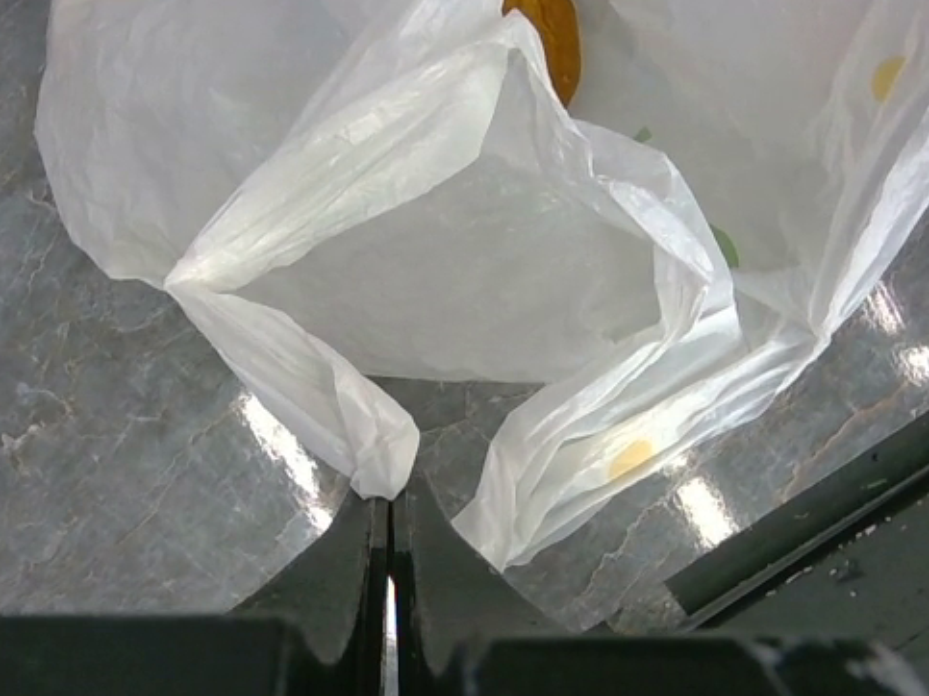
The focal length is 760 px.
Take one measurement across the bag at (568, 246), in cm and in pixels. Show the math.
Physical size ~ 31.0 cm
Edges: (79, 246), (901, 246)
Size in the image = 901 - 79 = 822 px
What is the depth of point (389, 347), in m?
0.343
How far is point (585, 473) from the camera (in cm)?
16.7
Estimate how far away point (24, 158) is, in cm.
33.9
